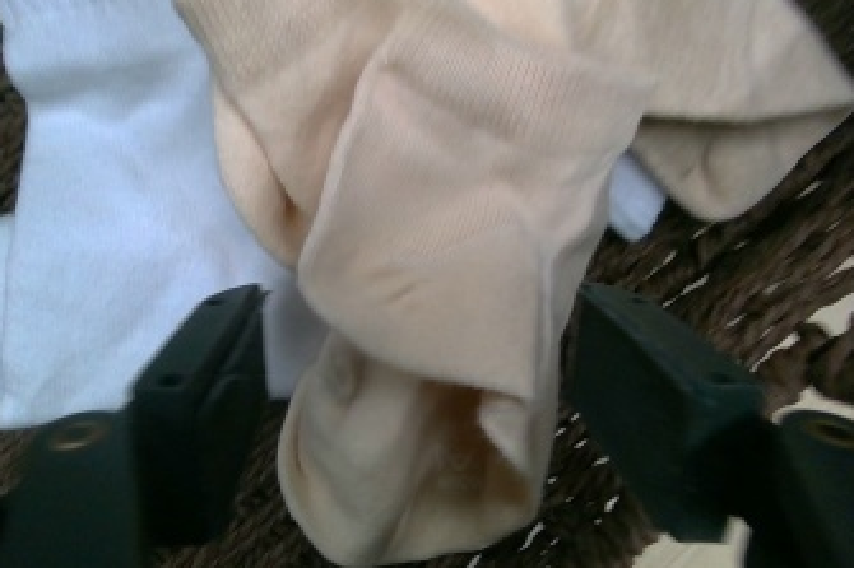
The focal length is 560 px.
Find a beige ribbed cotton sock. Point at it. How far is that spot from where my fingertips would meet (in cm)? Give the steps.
Where the fingertips would meet: at (414, 324), depth ≈ 11.4 cm
Beige ribbed cotton sock: at (493, 123), depth ≈ 11.2 cm
Forward = object depth - fingertip depth = 11.2 - 11.4 = -0.2 cm
Right of the fingertips ≈ 1.6 cm
Down from the fingertips ≈ -4.1 cm
Total distance = √(forward² + right² + down²) = √((-0.2)² + 1.6² + (-4.1)²) = 4.4 cm
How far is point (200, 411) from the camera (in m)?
0.071
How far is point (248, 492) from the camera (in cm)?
15.1
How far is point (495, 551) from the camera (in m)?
0.123
